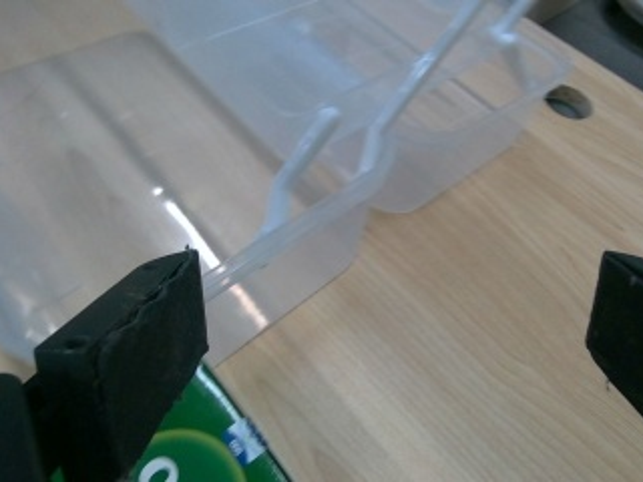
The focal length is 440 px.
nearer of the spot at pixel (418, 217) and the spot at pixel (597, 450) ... the spot at pixel (597, 450)
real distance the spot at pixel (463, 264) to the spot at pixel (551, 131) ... 7.0 inches
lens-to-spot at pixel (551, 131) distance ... 15.0 inches
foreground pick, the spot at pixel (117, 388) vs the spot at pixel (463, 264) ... the spot at pixel (117, 388)
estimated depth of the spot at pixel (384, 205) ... 11.5 inches
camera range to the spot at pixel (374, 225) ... 12.4 inches
